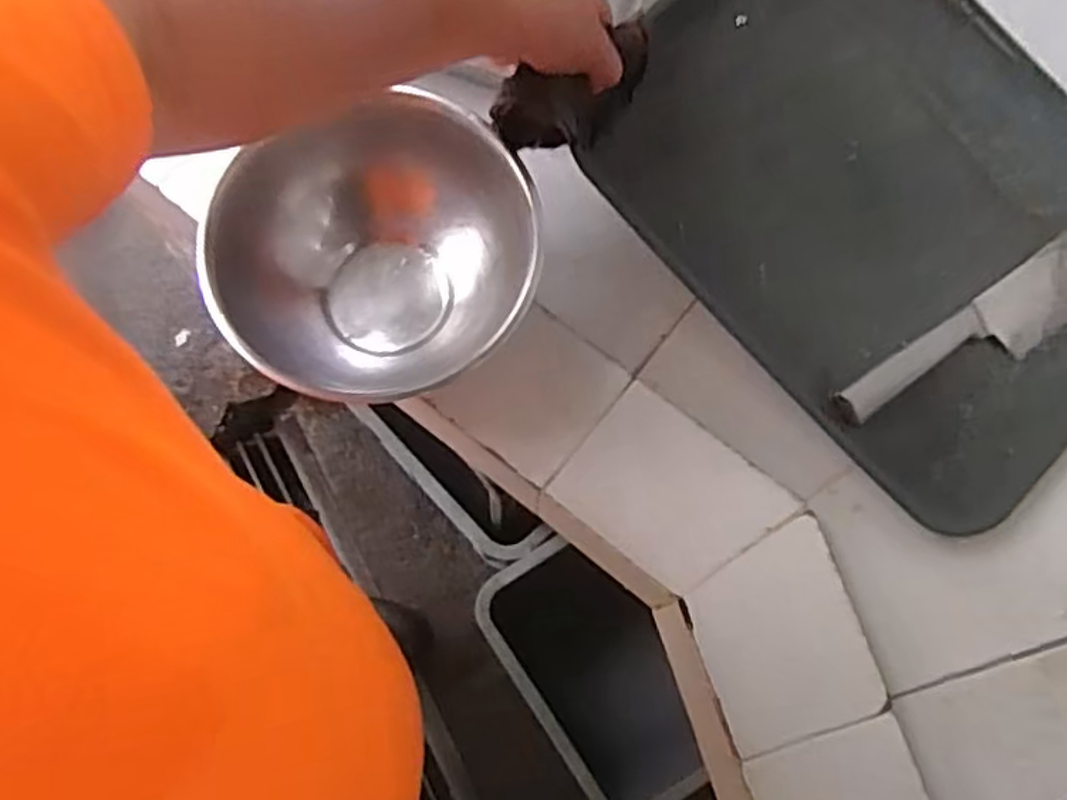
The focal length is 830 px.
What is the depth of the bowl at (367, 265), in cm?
60.4
